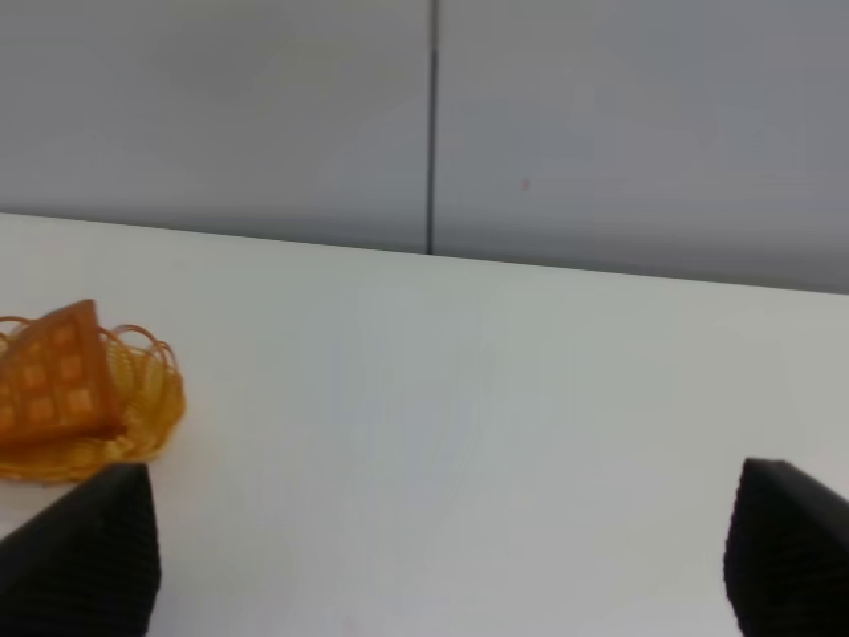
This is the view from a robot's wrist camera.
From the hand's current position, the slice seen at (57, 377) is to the left.
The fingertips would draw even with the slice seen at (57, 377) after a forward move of 0.35 metres.
